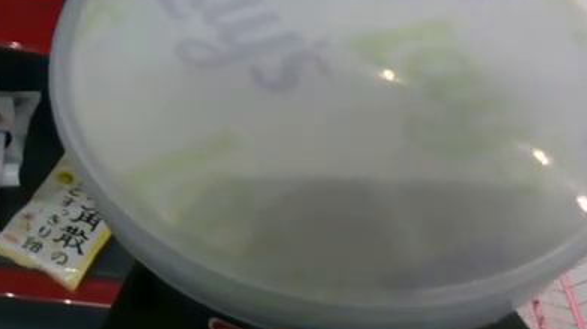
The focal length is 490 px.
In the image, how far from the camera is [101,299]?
2.058ft

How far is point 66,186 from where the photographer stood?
2.187 ft

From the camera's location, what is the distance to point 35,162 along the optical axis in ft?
2.30

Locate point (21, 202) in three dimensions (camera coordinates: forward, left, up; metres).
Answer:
(0.653, 0.376, -0.053)

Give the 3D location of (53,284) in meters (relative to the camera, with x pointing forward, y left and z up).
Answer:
(0.608, 0.310, -0.155)

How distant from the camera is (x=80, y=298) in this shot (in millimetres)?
619

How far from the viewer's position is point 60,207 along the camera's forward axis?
0.64m

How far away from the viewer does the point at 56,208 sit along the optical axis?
64.1cm

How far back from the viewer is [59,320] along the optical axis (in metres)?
0.94

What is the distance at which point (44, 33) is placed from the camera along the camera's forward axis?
32.4cm

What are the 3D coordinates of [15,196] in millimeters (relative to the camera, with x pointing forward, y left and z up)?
(655, 386, -45)

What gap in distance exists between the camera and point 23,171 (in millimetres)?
686
